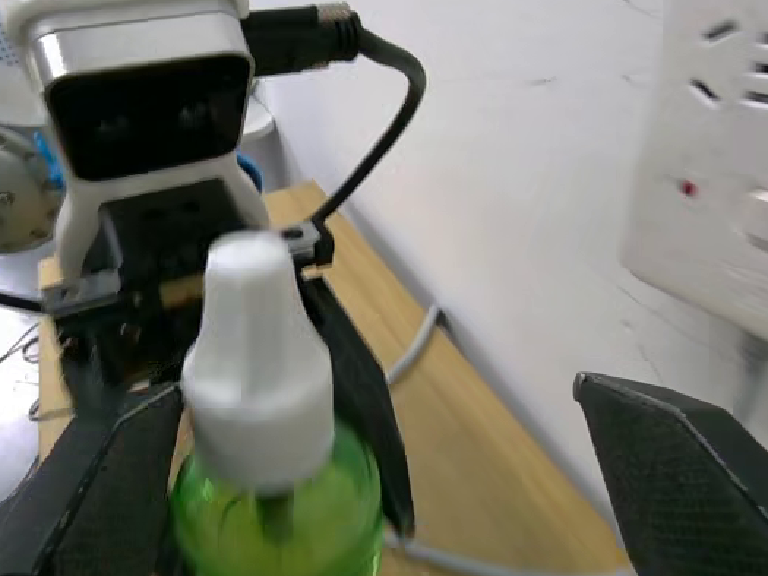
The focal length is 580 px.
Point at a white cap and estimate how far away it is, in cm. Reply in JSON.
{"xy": [258, 363], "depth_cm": 9.1}
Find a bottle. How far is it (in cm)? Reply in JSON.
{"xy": [274, 505], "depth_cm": 10.4}
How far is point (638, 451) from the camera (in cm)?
8.5
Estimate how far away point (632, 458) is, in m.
0.087
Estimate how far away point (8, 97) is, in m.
0.198
